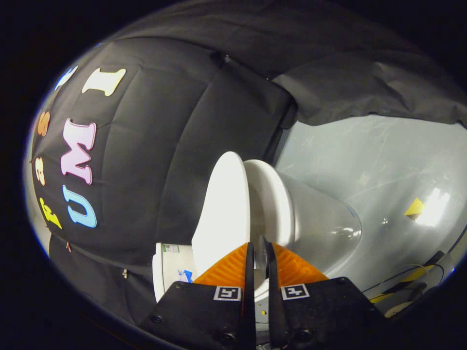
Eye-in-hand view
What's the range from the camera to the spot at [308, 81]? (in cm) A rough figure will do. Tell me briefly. The depth is 55 cm.
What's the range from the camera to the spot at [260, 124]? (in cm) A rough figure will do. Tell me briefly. The depth is 78 cm.
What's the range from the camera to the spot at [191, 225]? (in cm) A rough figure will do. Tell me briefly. The depth is 92 cm.
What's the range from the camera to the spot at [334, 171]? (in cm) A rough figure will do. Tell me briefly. The depth is 54 cm.
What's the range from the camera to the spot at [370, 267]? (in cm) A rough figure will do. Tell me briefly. The depth is 27 cm.
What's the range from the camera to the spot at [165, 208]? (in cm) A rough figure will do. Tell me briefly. The depth is 82 cm.
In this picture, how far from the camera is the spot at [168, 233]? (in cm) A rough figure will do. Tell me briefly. Roughly 90 cm from the viewpoint.
